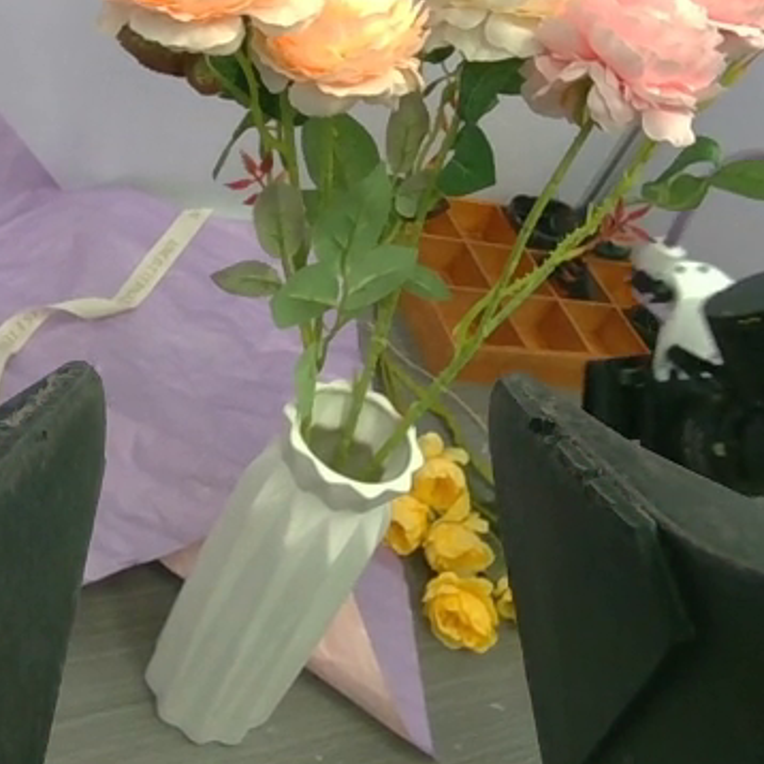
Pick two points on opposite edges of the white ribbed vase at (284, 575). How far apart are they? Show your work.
Physical span ≈ 7.5 cm
Endpoints: (210, 533), (340, 607)
Apparent span = sqrt((340 - 210)^2 + (607 - 533)^2) = 150 px
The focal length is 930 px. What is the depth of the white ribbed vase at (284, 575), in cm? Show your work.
Depth = focal length * physical span / apparent span = 930 * 7.5 / 150 = 46.5 cm
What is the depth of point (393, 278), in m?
0.399
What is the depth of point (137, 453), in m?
0.684
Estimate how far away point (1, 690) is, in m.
0.098
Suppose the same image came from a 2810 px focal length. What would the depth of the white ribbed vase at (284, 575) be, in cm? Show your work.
Depth = focal length * physical span / apparent span = 2810 * 7.5 / 150 = 140.5 cm
